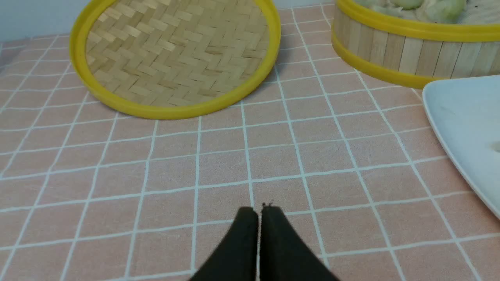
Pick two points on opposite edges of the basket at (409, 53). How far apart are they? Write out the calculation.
True size ≈ 7.2 cm
Edges: (409, 86), (420, 21)
Size in pixels = sqrt((420 - 409)^2 + (86 - 21)^2) = 66 px
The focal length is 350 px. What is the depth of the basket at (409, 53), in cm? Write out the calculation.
Distance from the camera = focal length * true size / size in pixels = 350 * 7.2 / 66 = 38.2 cm
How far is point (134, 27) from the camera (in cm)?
47.8
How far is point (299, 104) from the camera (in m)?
0.393
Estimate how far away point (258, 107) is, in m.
0.394
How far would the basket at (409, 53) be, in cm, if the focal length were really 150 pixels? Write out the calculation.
Distance from the camera = focal length * true size / size in pixels = 150 * 7.2 / 66 = 16.4 cm
